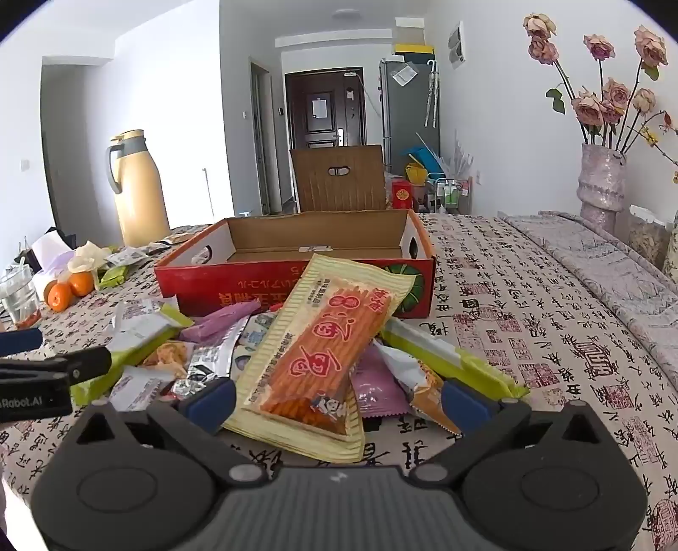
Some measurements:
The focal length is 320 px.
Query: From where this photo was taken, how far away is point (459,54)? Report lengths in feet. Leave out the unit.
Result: 5.1
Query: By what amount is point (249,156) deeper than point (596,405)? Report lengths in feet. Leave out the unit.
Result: 9.2
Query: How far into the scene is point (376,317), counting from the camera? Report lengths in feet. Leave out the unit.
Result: 0.8
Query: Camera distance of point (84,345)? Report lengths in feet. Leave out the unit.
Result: 1.0
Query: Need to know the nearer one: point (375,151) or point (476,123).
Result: point (375,151)
